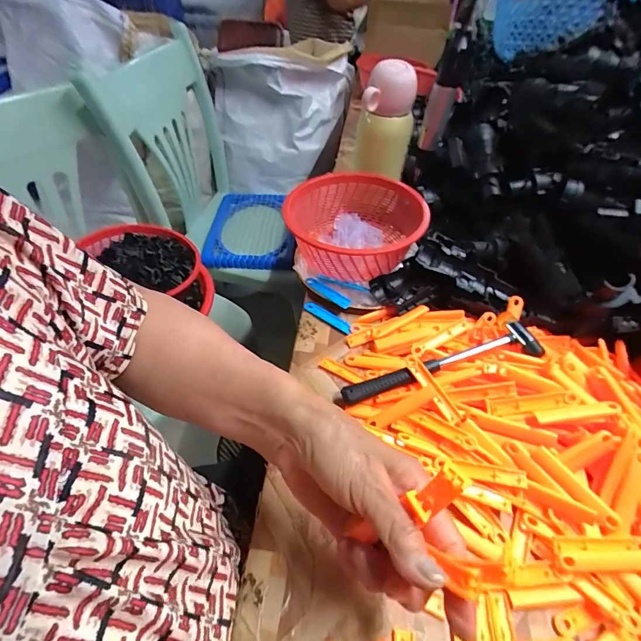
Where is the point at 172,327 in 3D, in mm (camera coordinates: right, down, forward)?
(-126, 6, 322)

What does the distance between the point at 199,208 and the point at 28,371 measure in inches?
41.88

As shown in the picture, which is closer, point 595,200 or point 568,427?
point 568,427

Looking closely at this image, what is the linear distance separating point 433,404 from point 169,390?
0.241 meters

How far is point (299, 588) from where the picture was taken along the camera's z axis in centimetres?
28.4

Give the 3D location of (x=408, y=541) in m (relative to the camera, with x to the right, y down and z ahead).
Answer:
(0.048, 0.120, 0.204)

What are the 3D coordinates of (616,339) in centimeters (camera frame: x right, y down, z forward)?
(33.3, 2.1, 42.4)

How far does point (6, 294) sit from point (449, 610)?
0.286m

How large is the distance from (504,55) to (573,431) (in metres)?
0.787

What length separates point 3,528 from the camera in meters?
0.146

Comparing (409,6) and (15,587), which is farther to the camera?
(409,6)

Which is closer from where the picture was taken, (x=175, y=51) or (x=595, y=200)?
(x=595, y=200)

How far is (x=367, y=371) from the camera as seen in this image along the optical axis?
16.37 inches

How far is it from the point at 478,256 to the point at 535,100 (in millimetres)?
250

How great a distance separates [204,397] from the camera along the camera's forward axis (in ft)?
0.967

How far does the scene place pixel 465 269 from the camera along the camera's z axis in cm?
47.4

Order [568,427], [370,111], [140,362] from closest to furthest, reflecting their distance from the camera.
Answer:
[140,362] < [568,427] < [370,111]

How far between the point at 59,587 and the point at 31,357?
0.335 ft

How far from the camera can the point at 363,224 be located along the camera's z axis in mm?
559

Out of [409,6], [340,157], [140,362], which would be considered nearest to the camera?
[140,362]

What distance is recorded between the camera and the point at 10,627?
0.451ft

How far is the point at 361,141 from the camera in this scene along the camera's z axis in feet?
2.019

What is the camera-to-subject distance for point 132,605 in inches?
7.14
